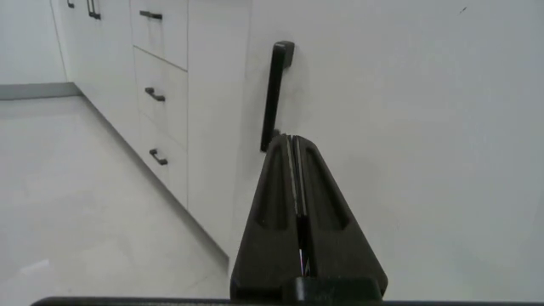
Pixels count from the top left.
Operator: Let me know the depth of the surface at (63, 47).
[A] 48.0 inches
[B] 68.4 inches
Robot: [B]
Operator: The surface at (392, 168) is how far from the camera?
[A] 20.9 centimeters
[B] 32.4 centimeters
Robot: [B]
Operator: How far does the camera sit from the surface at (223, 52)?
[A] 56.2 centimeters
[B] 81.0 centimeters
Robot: [A]
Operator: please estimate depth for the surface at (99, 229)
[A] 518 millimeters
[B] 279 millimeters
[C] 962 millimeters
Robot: [C]
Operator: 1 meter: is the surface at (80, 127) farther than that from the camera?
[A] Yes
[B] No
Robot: [A]
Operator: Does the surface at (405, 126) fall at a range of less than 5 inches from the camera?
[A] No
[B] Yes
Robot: [A]
